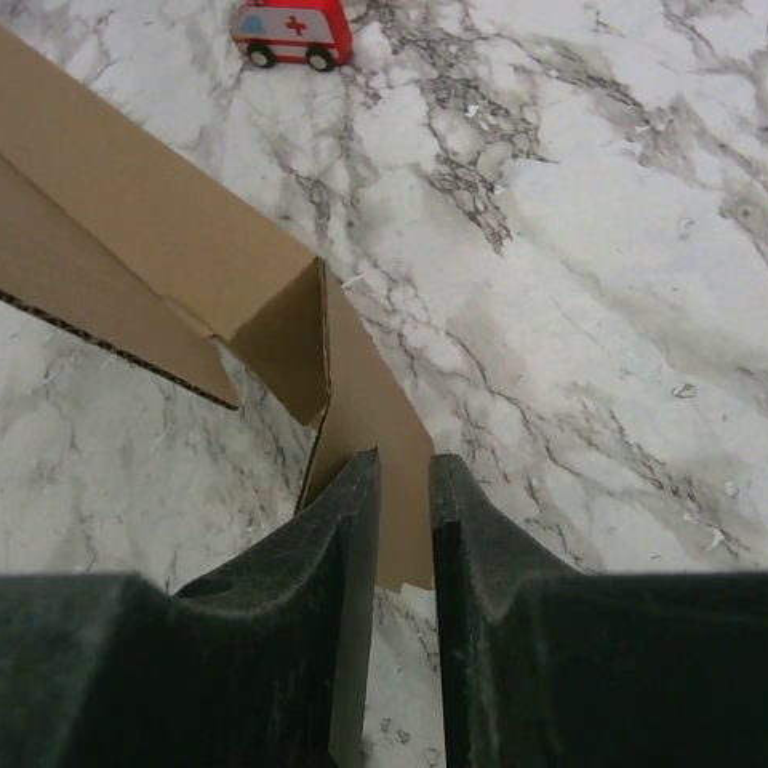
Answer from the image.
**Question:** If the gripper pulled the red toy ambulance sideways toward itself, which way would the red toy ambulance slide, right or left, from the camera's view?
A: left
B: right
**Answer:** B

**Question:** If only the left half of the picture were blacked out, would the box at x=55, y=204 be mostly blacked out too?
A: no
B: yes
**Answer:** B

